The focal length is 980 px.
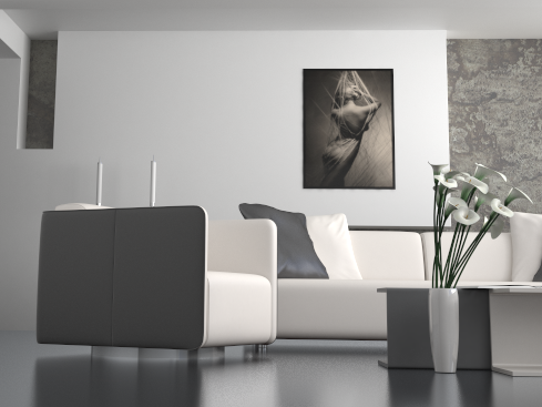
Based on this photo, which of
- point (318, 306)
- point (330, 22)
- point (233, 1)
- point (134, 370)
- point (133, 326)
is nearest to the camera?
point (134, 370)

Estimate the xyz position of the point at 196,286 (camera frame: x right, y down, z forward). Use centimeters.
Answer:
(-32, 35, 418)

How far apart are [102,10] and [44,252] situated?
3494 millimetres

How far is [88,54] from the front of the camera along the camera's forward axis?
26.6ft

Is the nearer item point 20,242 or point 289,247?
point 289,247

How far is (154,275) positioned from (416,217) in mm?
4057

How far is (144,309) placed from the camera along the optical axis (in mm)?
4276

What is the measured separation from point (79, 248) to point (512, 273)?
283cm

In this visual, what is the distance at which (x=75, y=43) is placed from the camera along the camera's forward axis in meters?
8.12

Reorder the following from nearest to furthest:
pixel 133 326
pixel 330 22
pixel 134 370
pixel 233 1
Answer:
pixel 134 370, pixel 133 326, pixel 233 1, pixel 330 22

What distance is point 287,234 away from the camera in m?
5.77

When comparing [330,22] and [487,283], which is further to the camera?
[330,22]

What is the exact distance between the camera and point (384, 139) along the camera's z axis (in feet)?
26.3

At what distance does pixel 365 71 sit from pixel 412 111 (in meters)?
0.51

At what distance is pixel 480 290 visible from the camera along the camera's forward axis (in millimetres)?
3982

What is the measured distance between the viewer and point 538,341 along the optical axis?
12.9 feet

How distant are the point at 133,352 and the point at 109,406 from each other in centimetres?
204

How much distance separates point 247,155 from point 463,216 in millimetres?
4516

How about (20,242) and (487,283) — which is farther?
(20,242)

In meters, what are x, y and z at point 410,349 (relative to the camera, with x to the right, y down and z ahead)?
(0.55, 0.57, 3.94)

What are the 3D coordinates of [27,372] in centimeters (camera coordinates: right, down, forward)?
(-85, 58, 339)

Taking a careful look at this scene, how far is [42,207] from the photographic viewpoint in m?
7.98

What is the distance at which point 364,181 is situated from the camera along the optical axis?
7.99m
